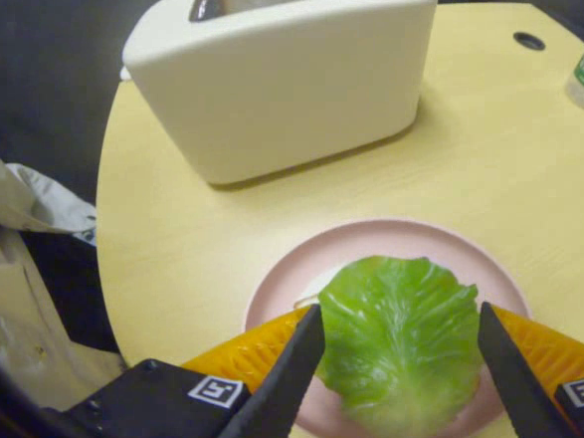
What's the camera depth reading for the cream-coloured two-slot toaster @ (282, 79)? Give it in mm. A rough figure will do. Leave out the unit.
190
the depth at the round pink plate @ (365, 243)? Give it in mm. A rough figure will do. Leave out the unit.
234
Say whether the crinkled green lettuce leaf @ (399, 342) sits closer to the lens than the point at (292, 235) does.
Yep.
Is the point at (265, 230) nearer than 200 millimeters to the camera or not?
Nope.
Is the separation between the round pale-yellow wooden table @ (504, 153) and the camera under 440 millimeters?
Yep.
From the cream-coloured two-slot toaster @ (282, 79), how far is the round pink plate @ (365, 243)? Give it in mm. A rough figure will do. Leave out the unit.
143
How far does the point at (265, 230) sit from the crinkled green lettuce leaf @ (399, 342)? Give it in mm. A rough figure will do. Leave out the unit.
165
